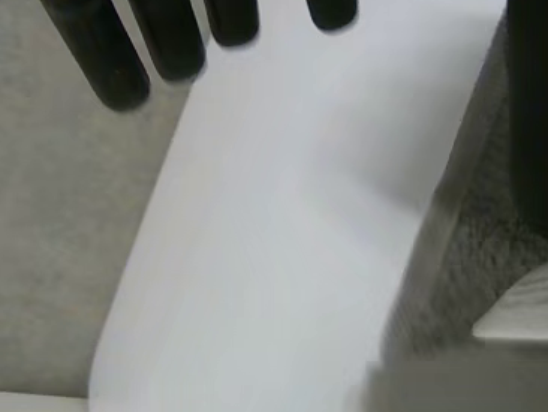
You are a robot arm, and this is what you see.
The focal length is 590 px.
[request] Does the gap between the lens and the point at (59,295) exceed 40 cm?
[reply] yes
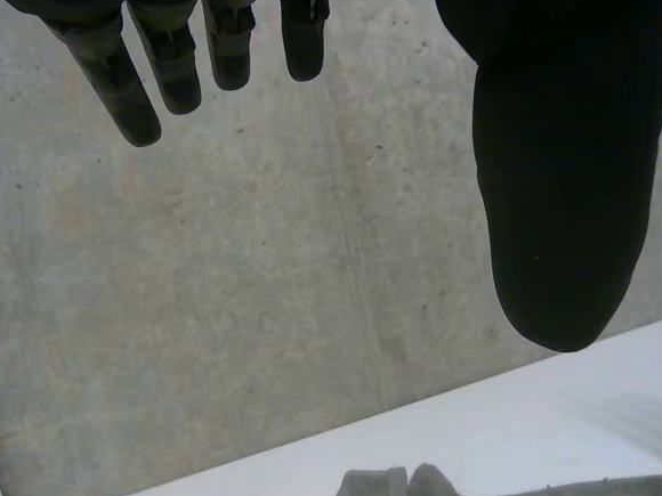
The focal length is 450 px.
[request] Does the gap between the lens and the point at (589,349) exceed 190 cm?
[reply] no
